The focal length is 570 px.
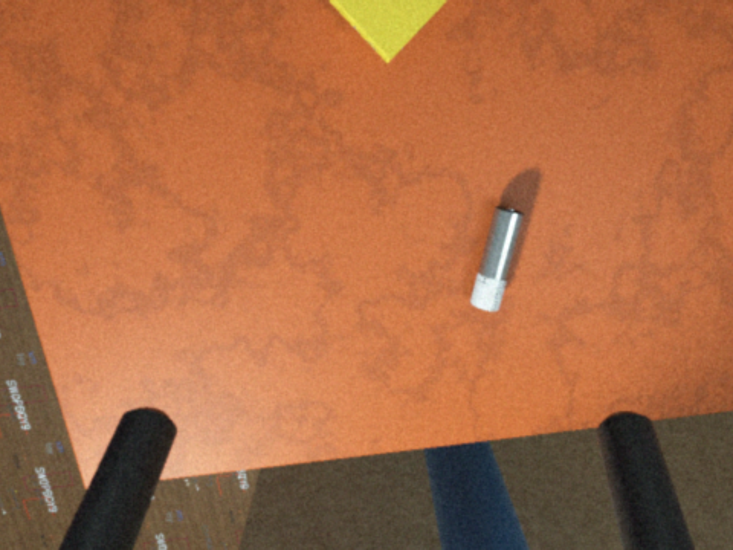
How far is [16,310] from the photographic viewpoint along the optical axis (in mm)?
1372

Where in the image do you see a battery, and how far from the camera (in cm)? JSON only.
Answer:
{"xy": [497, 258], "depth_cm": 38.2}

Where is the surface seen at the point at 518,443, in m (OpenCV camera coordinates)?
(0.278, 0.308, 1.027)

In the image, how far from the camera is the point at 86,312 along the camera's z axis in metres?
0.412

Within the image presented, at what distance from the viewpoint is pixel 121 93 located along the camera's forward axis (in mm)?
370

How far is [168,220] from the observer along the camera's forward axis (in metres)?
0.394

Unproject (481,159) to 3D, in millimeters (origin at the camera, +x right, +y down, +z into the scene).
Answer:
(78, -78, 383)

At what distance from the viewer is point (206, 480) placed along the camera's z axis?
151.3cm

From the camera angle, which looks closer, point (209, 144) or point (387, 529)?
point (209, 144)

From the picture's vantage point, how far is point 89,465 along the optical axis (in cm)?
44.8

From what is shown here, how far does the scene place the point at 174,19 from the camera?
0.357m

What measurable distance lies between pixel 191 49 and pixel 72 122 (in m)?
0.089

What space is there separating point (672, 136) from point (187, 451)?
420 millimetres

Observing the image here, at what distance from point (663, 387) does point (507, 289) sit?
0.155m

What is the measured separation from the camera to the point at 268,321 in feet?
1.364

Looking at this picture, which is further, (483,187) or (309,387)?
(309,387)

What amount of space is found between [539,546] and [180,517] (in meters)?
1.076
